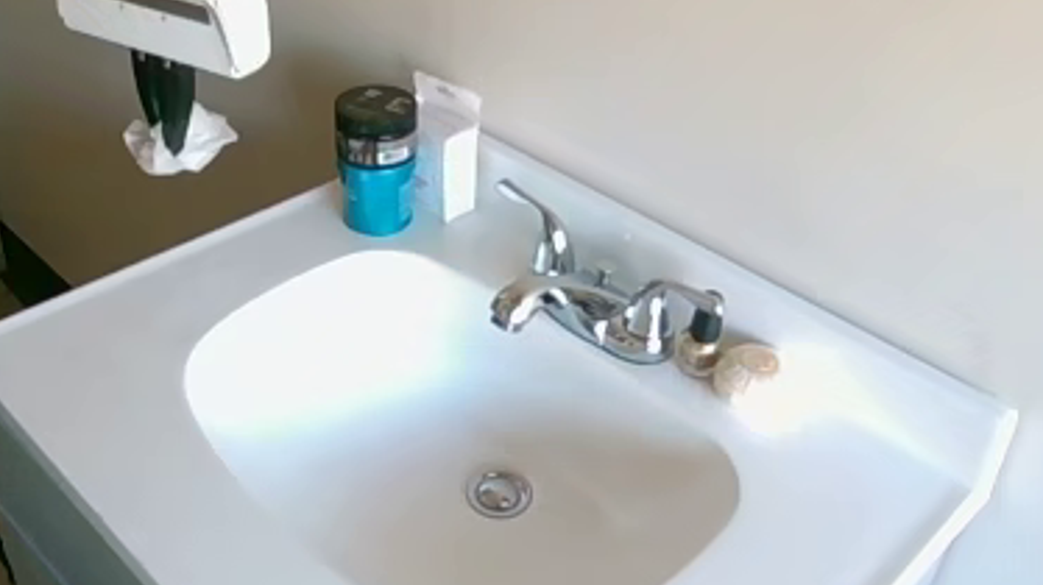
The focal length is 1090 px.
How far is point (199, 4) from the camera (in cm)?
82.7
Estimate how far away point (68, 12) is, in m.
0.910
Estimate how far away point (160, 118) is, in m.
0.916
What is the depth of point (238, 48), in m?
0.828
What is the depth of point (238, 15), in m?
0.820
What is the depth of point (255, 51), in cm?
84.3
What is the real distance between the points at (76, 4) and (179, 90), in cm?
11.1
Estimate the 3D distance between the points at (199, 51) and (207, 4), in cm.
4.9
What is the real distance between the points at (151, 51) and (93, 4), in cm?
6.7
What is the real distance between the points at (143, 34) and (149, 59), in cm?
2.6
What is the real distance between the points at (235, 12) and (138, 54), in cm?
12.6
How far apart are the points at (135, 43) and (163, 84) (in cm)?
3.9
